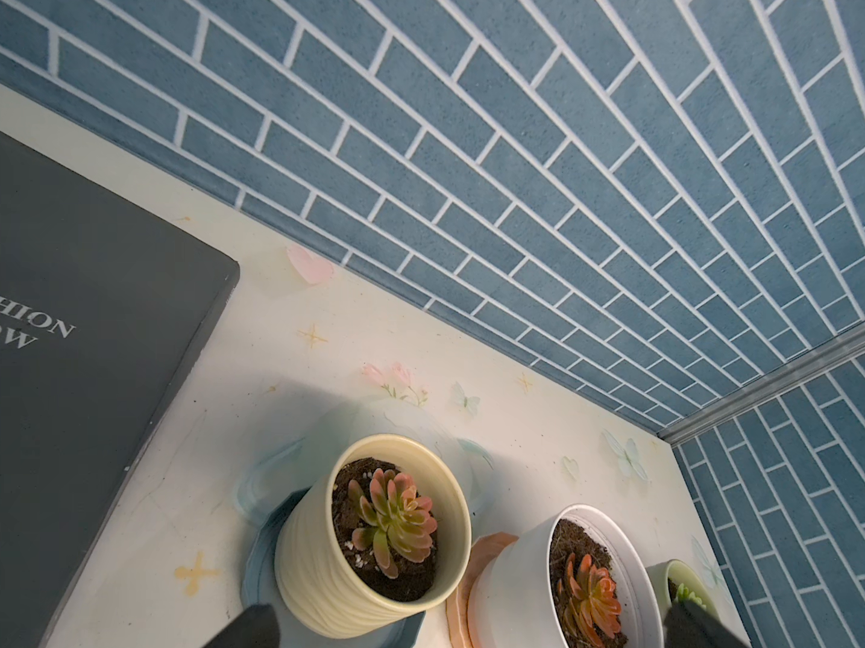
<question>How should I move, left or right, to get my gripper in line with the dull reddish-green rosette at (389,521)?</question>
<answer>left</answer>
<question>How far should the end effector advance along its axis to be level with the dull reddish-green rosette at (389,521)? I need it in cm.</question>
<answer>about 12 cm</answer>
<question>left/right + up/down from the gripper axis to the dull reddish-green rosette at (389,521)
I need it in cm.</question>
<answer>left: 5 cm; down: 10 cm</answer>
